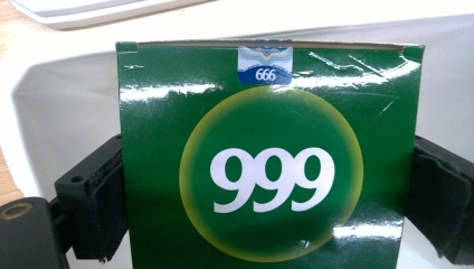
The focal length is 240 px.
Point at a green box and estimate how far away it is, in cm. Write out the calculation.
Location: (268, 123)
Edge pixels: (123, 154), (410, 154)
Size in pixels = 410 - 123 = 287 px
Real size ≈ 8.7 cm
Depth = focal length × real size / size in pixels = 240 × 8.7 / 287 = 7.3 cm
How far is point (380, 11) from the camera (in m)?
0.22
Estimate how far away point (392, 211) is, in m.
0.08
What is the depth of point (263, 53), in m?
0.07
